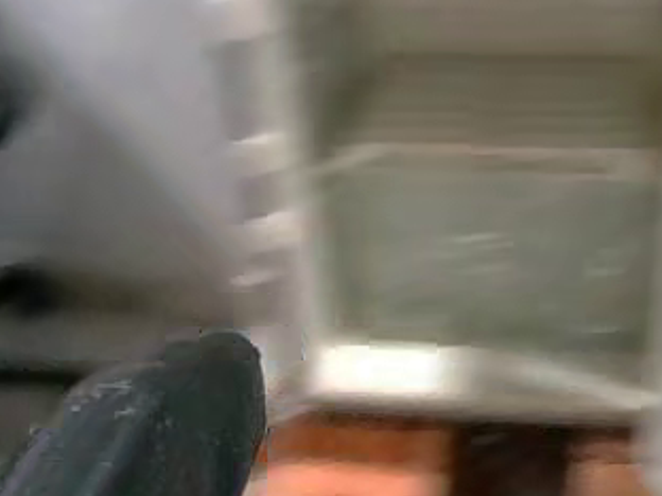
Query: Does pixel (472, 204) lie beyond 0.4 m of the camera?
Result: Yep
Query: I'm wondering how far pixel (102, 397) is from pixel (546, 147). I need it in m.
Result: 0.847 m
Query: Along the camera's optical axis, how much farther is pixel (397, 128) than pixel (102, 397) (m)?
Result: 0.869 m
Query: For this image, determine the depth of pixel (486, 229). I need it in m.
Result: 0.921 m
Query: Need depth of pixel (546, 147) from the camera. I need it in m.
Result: 0.879 m
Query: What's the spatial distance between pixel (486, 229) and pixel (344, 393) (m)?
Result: 0.245 m
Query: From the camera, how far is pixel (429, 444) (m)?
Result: 0.982 m
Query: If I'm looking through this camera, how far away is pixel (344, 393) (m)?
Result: 0.968 m
